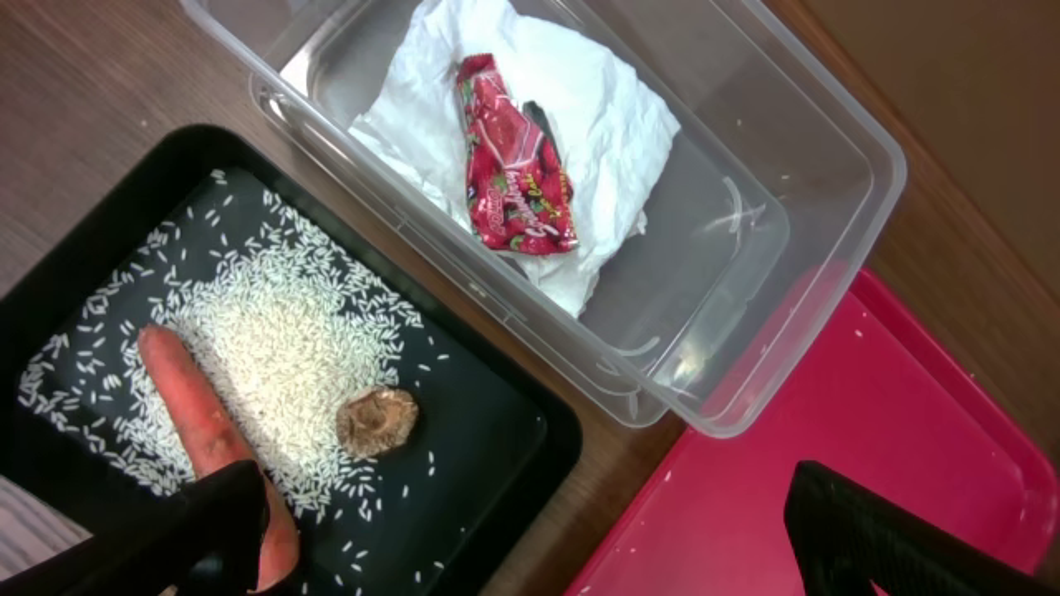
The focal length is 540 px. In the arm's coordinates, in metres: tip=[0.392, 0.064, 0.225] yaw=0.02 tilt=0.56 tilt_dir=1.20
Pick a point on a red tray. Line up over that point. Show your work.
Red tray: pixel (881, 413)
Spot straight below the gripper: (438, 377)
Gap right in the image: about 0.325 m
Gap up in the image: about -0.031 m
Image right, in the arm's axes = (cos(yaw), sin(yaw)) = (cos(0.02), sin(0.02)) = (1.000, 0.020)
Image up, in the arm's axes = (-sin(yaw), cos(yaw)) = (-0.020, 1.000)
Move = gap right * image right + gap up * image up = 0.325 * (1.000, 0.020) + (-0.031) * (-0.020, 1.000) = (0.326, -0.025) m
Target = tip + move = (0.392, 0.064) + (0.326, -0.025) = (0.718, 0.039) m
Distance to move = sqrt(0.326^2 + (-0.025)^2) = 0.327 m
Lined up already (within 0.02 m)? 0.327 >= 0.02, so no
